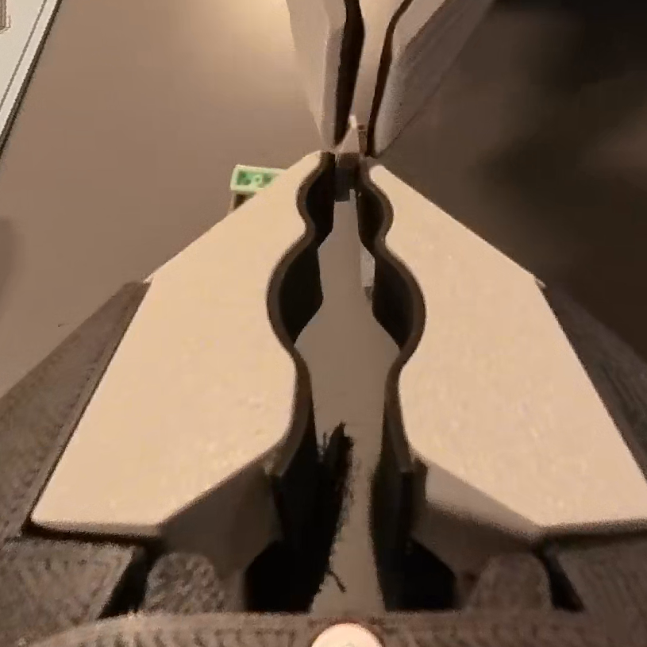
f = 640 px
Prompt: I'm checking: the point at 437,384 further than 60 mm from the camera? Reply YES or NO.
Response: YES

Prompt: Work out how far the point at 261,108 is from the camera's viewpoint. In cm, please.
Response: 19.8

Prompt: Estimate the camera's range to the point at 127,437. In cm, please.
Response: 7.7

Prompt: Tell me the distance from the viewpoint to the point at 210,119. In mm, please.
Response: 201

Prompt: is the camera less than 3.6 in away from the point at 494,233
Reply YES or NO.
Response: NO

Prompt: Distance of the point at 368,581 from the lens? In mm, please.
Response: 165

